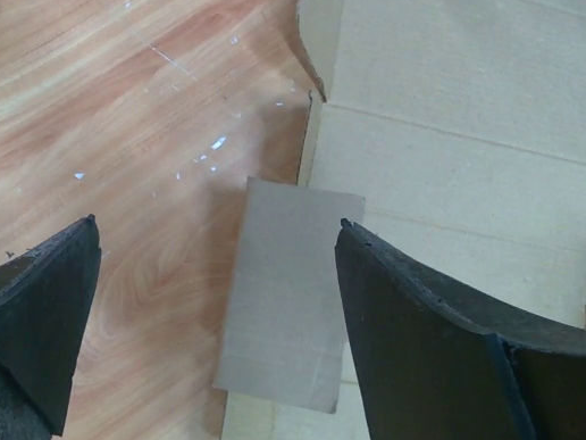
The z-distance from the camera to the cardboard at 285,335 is 196 mm.
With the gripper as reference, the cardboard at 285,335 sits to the right.
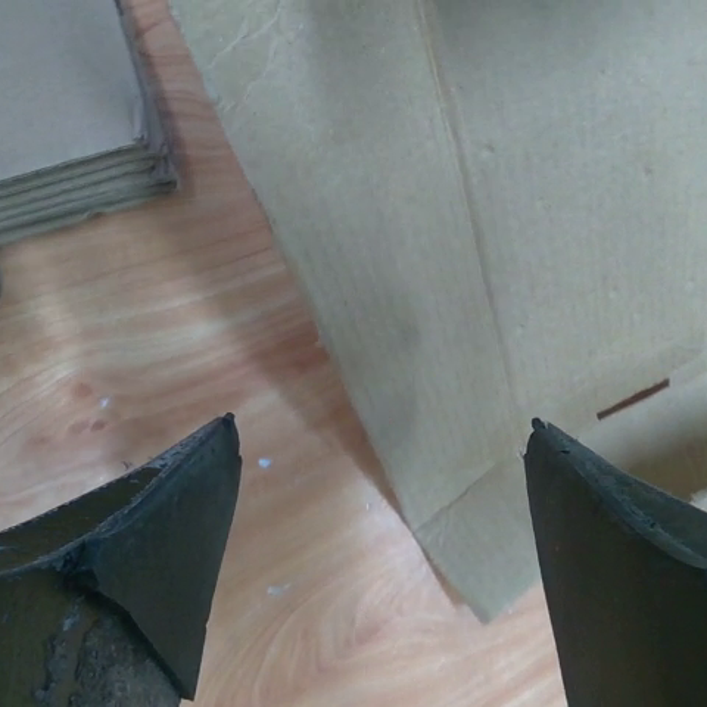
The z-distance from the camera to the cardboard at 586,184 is 171 mm.
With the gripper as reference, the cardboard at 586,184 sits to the right.
